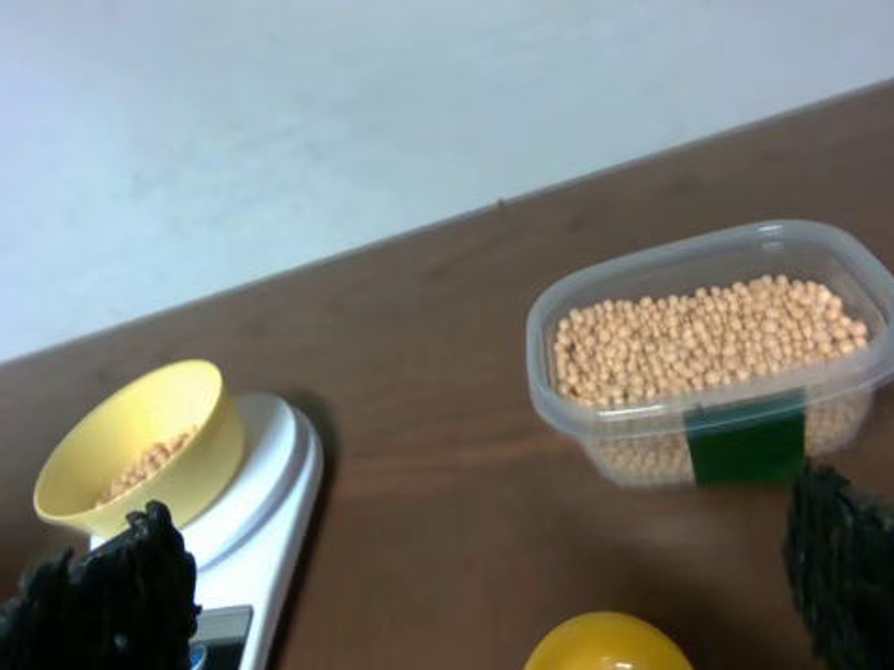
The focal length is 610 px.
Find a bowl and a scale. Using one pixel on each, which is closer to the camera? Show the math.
Bowl: pixel (176, 401), depth ~ 39.7 cm
Scale: pixel (244, 533), depth ~ 33.2 cm
Compare the depths: 33.2 < 39.7
Answer: scale
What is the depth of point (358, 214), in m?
0.63
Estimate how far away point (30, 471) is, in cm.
52.9
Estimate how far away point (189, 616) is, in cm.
9.3
